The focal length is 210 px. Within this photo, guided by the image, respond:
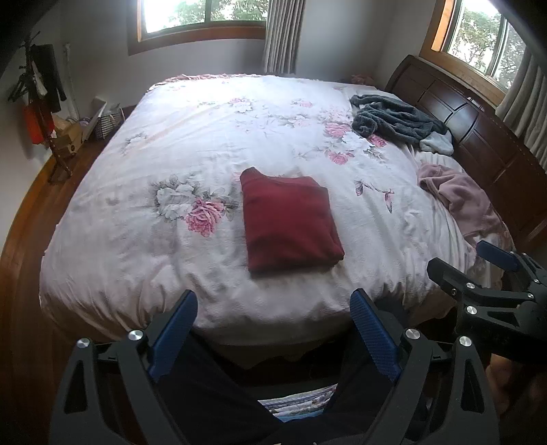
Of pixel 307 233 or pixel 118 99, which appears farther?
pixel 118 99

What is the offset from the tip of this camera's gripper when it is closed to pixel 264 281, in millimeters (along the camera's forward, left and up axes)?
(335, 19, -76)

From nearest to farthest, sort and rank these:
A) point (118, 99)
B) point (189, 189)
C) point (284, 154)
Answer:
point (189, 189) → point (284, 154) → point (118, 99)

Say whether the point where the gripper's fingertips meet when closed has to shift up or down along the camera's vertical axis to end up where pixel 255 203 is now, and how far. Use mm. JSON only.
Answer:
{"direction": "up", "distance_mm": 111}

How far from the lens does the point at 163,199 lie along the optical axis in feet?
1.826

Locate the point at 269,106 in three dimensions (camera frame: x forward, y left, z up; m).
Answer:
(1.006, 0.021, 0.696)

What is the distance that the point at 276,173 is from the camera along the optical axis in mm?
676

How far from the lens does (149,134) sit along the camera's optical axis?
0.761 metres

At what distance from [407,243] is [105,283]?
0.872m

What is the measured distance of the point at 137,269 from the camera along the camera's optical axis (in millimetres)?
427

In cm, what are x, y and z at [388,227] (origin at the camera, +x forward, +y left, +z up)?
(58.9, -36.2, 1.7)

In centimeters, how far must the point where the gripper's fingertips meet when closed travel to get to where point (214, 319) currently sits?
34.5

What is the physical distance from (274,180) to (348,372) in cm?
53.7

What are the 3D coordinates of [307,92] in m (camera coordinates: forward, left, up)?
(1.158, -0.225, 0.932)

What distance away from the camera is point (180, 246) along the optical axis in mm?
479

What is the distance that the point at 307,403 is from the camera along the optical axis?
33.1 centimetres

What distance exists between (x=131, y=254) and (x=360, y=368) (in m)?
0.595

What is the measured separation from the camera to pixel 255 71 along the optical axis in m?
1.646

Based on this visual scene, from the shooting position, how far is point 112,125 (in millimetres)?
1527

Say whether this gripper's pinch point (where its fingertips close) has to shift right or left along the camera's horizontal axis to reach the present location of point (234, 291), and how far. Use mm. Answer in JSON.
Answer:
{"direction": "left", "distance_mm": 85}

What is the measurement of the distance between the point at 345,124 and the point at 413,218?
62.1 centimetres

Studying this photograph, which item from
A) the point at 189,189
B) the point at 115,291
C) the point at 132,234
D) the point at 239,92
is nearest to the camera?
the point at 115,291

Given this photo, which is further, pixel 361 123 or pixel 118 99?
pixel 118 99

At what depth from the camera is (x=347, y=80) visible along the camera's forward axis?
5.508ft

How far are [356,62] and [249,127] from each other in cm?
179.6

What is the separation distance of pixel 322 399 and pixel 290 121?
3.556 ft
